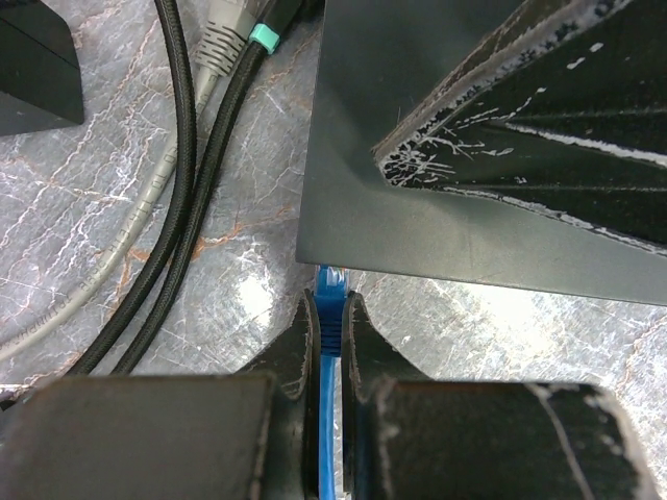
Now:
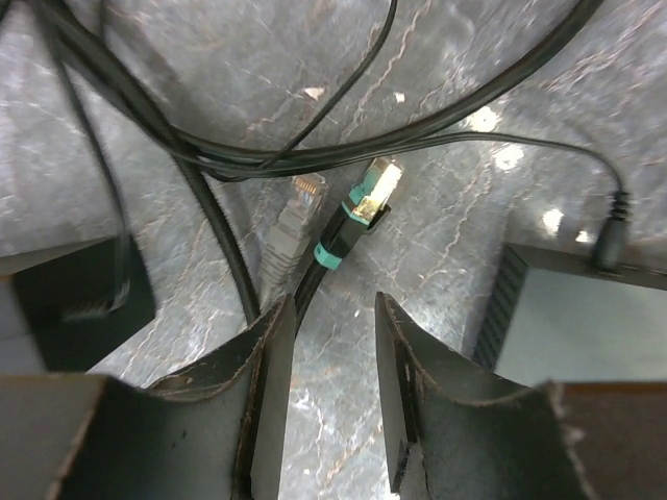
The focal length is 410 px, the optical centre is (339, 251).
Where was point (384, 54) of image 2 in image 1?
out of view
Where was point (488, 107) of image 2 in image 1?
out of view
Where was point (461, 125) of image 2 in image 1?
out of view
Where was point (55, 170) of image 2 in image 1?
out of view
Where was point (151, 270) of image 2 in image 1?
[86, 74]
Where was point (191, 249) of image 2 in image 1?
[137, 51]
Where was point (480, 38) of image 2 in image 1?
out of view
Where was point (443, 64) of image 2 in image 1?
out of view
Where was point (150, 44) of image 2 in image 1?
out of view
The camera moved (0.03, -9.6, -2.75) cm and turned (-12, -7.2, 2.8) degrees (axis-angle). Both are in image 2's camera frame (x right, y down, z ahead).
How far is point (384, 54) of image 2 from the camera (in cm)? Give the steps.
Same point in image 1: out of view, so can't triangulate
Depth ~ 13.4 cm
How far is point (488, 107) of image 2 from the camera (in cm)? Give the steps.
Same point in image 1: out of view, so can't triangulate
Depth ~ 13.7 cm
